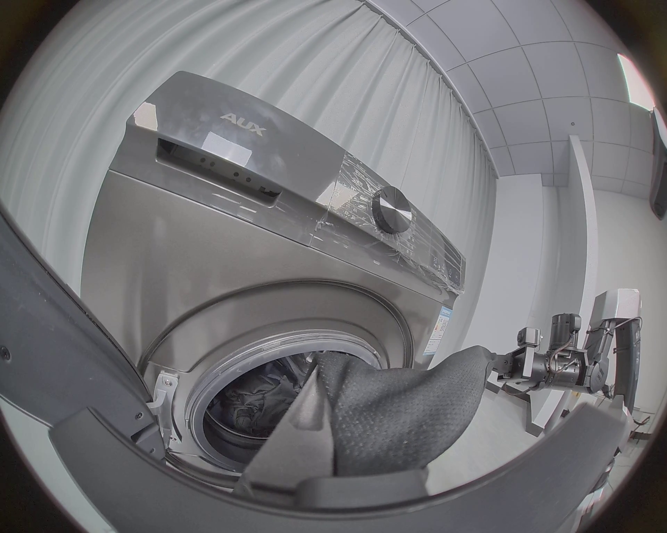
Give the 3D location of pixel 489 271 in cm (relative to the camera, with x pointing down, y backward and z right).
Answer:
(7.2, -184.2, 200.3)

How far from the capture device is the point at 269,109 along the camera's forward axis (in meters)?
0.132

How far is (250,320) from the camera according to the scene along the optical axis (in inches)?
6.52

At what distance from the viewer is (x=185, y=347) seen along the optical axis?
0.136 meters

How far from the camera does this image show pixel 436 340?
0.344 m

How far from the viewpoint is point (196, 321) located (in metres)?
0.138

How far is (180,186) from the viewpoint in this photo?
0.365ft

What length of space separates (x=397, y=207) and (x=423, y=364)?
33.9cm

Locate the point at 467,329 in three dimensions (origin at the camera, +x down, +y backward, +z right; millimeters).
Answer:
(805, -1870, 1702)

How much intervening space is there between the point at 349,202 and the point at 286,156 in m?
0.077

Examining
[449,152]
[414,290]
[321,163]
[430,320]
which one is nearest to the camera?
[321,163]

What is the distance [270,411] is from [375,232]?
0.417 m

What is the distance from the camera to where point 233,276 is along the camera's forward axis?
0.146 m

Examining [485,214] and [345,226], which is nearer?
[345,226]

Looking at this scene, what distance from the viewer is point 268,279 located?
0.161 metres

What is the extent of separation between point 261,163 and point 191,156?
0.201ft

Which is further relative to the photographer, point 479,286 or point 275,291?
point 479,286

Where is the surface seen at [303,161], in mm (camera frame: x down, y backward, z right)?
(-98, -153, -28)

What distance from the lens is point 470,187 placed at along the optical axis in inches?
55.89

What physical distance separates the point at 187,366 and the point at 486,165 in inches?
120.12

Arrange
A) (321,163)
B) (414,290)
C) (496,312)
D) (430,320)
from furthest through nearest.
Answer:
(496,312), (430,320), (414,290), (321,163)

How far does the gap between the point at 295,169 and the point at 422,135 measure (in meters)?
1.327

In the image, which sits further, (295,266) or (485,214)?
(485,214)
